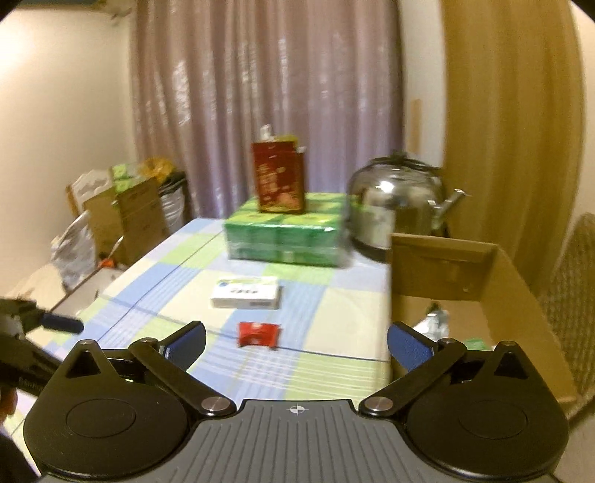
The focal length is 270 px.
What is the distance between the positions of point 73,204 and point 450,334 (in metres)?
1.682

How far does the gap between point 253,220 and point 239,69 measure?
47.39 inches

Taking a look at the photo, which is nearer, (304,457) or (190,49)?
(304,457)

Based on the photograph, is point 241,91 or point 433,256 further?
point 241,91

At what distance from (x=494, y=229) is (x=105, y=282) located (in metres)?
1.400

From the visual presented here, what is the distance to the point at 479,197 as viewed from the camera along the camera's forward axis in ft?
2.062

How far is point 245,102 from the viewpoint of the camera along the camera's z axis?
1374 millimetres

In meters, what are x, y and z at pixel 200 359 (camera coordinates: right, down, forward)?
(-0.146, 0.156, 0.392)

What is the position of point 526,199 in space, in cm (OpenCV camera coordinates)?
(66.3, -16.6, 58.3)

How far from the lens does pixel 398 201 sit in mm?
567

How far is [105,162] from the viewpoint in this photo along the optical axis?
5.101 ft

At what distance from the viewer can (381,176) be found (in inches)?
23.18

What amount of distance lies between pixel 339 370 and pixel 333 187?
133.2cm

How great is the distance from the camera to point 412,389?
6.0 centimetres

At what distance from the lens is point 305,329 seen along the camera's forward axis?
44.7cm

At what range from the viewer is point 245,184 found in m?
1.617

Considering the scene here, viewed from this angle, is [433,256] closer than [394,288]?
Yes
